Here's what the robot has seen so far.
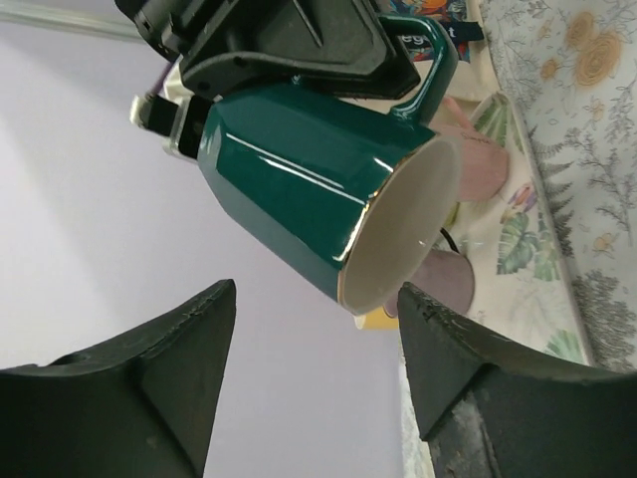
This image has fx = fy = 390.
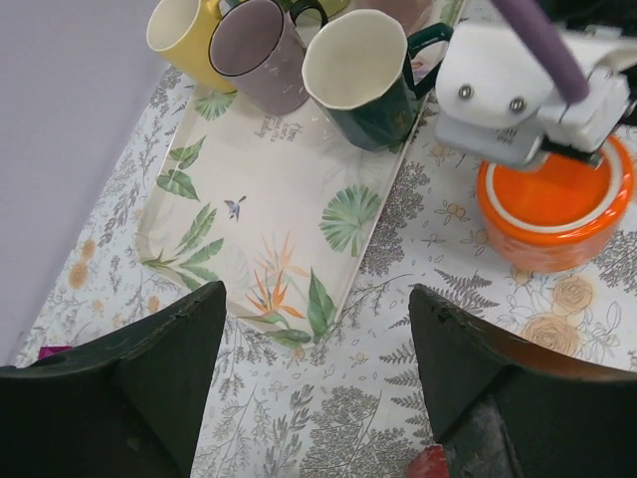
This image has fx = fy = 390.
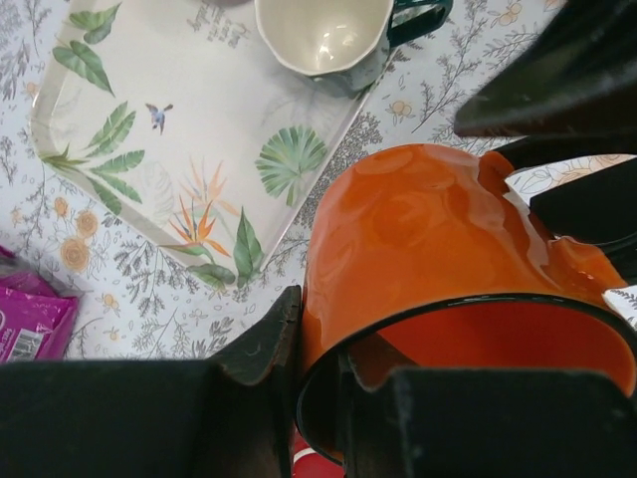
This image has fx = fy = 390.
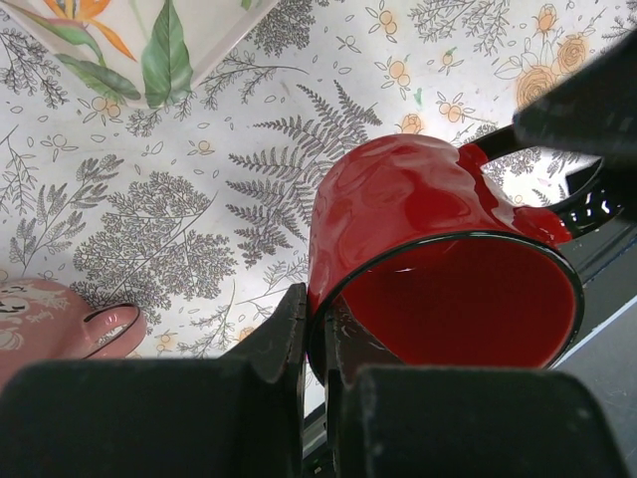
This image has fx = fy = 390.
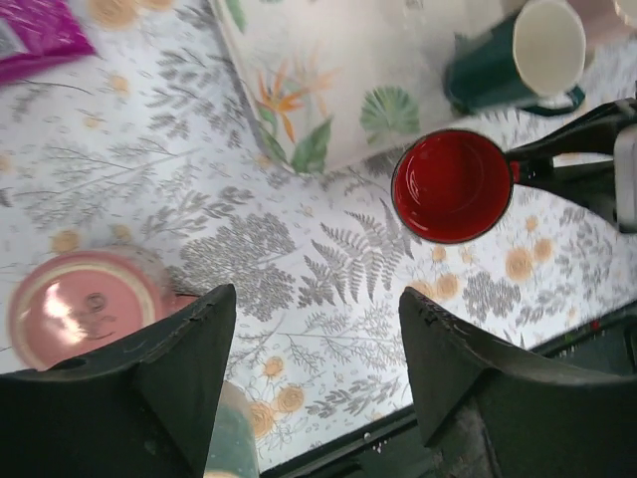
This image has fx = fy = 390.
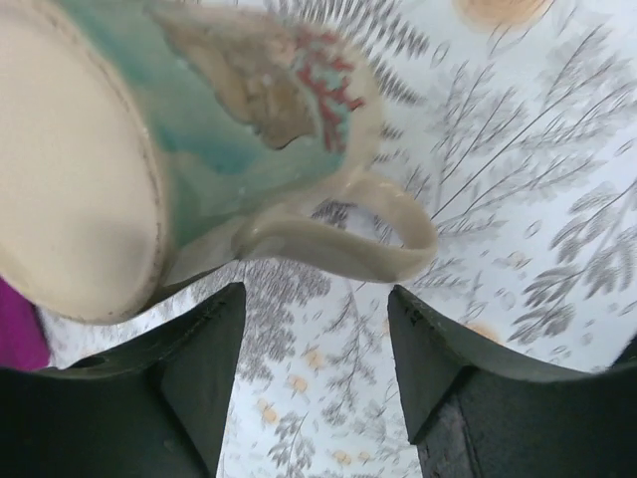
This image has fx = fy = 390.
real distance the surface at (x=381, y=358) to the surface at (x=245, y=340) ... 4 inches.
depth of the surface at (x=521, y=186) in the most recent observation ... 7 inches.
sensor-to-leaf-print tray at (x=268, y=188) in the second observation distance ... 17 inches.
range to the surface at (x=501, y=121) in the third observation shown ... 4 inches.
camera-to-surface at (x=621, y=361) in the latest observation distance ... 7 inches.
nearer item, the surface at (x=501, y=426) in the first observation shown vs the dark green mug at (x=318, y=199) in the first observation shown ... The surface at (x=501, y=426) in the first observation shown.
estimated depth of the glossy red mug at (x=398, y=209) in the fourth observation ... 4 inches.
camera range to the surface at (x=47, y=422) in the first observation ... 2 inches.
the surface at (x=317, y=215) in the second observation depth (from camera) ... 16 inches.
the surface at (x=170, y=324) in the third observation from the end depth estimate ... 12 inches.
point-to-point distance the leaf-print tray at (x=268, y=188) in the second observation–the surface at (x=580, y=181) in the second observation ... 12 inches.
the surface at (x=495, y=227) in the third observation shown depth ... 4 inches.
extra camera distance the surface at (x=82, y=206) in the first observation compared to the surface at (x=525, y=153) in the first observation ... 11 inches.
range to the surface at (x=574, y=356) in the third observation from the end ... 16 inches.
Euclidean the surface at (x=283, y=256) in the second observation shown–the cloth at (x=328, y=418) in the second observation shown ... 7 inches.
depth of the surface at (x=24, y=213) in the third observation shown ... 18 inches.
